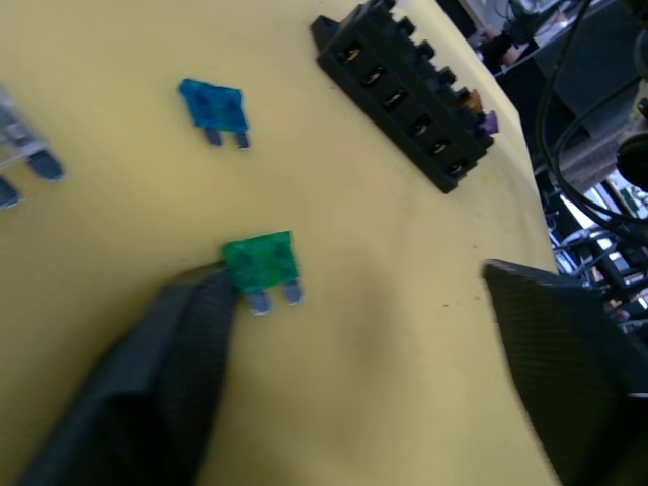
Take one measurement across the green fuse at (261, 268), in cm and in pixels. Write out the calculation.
Real size ≈ 1.8 cm
Opposite edges: (254, 237), (271, 311)
Size in the image = √((271 - 254)² + (311 - 237)²) = 76 px
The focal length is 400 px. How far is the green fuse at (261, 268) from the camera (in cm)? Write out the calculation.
Distance from the camera = focal length × real size / size in the image = 400 × 1.8 / 76 = 9.5 cm
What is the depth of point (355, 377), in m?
0.104
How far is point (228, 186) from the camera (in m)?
0.107
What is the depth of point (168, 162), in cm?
9.8
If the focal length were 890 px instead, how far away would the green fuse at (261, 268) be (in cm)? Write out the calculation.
Distance from the camera = focal length × real size / size in the image = 890 × 1.8 / 76 = 21.1 cm
